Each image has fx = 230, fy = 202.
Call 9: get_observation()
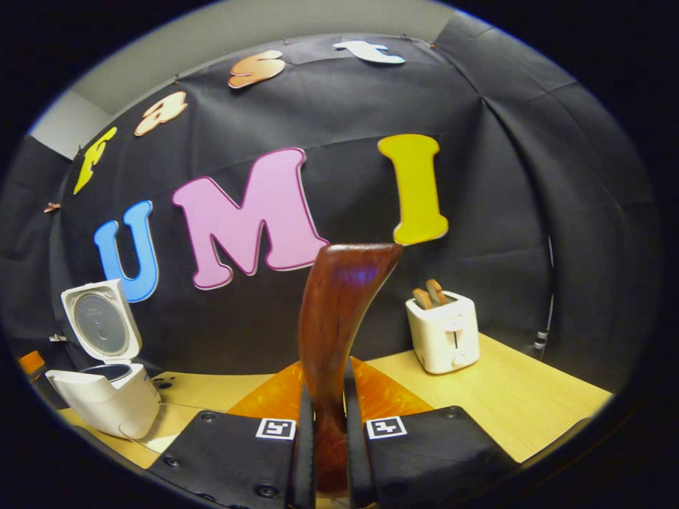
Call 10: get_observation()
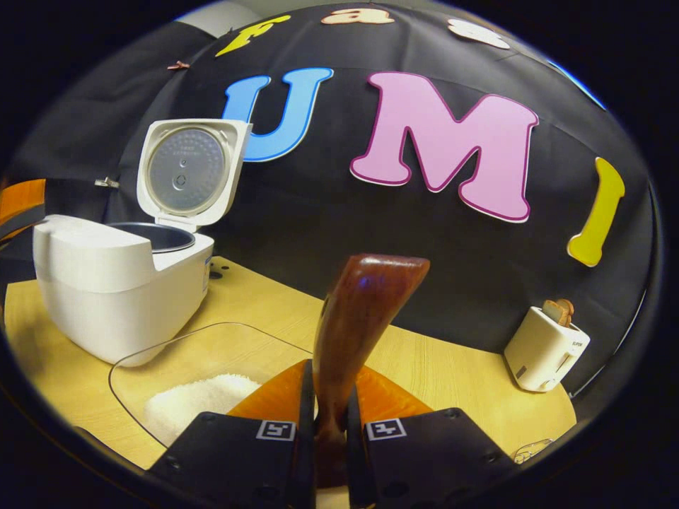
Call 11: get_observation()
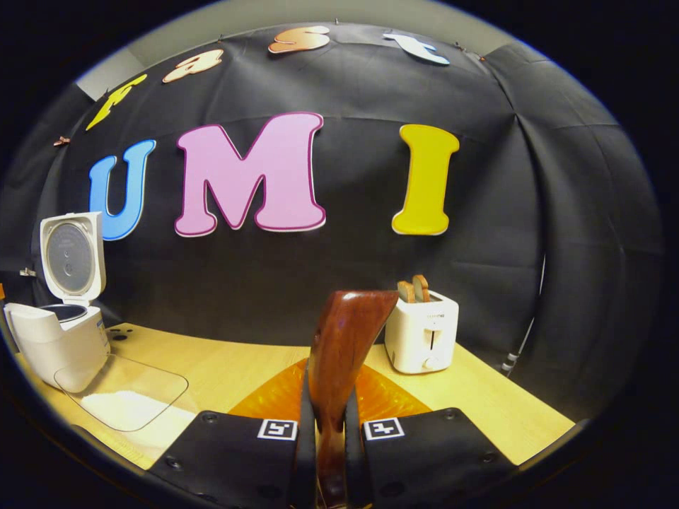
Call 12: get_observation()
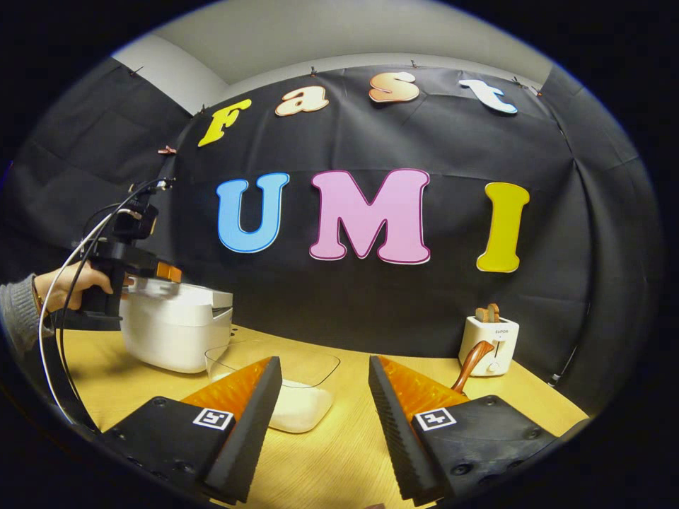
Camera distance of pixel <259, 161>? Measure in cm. 74.4 centimetres.
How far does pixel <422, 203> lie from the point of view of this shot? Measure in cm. 61.9 centimetres.
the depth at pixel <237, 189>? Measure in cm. 75.3 centimetres.
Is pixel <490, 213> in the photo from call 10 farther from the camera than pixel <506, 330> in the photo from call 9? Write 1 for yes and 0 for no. 0
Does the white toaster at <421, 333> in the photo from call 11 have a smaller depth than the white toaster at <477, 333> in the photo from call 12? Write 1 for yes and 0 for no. 1
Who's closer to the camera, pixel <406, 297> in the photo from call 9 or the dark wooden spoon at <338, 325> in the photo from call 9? The dark wooden spoon at <338, 325> in the photo from call 9.
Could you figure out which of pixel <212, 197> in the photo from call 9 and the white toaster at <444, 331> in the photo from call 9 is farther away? Pixel <212, 197> in the photo from call 9.
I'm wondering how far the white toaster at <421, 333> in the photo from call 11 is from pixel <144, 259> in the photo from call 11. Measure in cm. 69.9 centimetres.
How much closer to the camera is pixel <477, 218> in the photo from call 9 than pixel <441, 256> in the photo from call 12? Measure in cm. 9.6 centimetres.
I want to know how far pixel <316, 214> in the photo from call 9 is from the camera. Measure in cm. 50.5 centimetres.
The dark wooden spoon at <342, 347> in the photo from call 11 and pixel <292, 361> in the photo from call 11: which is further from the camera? Pixel <292, 361> in the photo from call 11.
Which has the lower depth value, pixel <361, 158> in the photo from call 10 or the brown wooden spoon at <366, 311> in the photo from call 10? The brown wooden spoon at <366, 311> in the photo from call 10.
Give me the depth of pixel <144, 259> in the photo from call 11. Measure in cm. 44.6 centimetres.
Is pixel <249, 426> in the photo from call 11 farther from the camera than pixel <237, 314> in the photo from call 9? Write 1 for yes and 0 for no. 0
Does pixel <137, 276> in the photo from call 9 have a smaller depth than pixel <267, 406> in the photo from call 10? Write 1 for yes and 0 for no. 0
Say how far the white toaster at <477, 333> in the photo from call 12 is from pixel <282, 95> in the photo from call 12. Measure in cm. 122.0 centimetres.
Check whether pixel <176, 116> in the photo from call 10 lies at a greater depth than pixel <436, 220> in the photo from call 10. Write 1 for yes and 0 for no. 1
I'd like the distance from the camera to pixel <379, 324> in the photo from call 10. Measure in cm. 6.6 centimetres.
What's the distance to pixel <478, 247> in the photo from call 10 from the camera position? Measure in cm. 40.8 centimetres.
